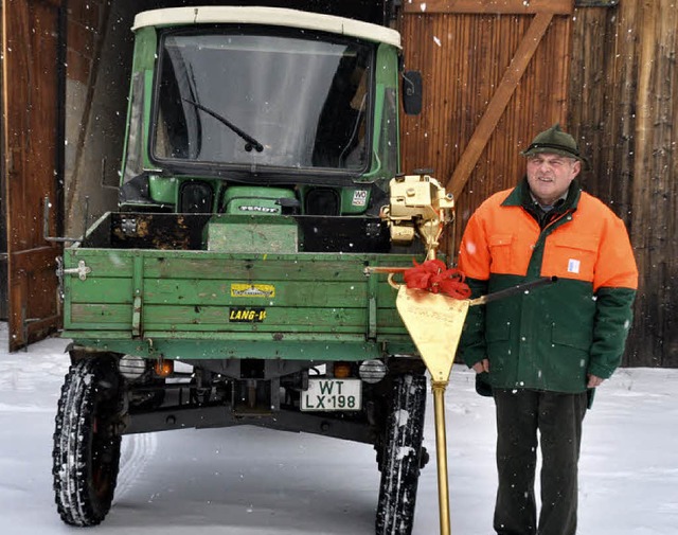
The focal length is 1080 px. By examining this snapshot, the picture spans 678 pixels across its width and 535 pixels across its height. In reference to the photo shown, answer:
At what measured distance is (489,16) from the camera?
30.8 feet

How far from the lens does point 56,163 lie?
412 inches

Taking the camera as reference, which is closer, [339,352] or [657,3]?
[339,352]

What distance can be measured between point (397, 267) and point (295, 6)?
667cm

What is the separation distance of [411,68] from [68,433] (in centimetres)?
565

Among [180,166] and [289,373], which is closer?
[289,373]

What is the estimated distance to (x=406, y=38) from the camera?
9430mm

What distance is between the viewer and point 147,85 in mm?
6484

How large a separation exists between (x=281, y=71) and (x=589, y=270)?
116 inches

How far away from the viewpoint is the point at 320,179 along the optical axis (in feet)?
20.8

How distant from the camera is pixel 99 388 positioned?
16.0 feet

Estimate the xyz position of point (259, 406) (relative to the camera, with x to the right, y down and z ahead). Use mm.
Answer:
(-371, 643, 4996)

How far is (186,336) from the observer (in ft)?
14.6

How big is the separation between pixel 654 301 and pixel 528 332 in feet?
19.2

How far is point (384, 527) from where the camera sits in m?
4.69

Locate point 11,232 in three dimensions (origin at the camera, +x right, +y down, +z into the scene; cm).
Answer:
(-290, -31, 955)

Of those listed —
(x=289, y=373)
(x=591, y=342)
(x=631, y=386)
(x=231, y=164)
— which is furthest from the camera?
(x=631, y=386)

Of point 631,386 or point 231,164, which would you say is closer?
point 231,164

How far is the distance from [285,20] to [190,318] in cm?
255

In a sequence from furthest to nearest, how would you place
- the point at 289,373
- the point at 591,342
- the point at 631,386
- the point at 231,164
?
the point at 631,386 → the point at 231,164 → the point at 289,373 → the point at 591,342

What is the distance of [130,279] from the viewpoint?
4.43 metres

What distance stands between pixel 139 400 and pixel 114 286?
1.03 m

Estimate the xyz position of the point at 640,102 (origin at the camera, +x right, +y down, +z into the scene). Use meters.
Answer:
(2.62, -1.44, 9.38)
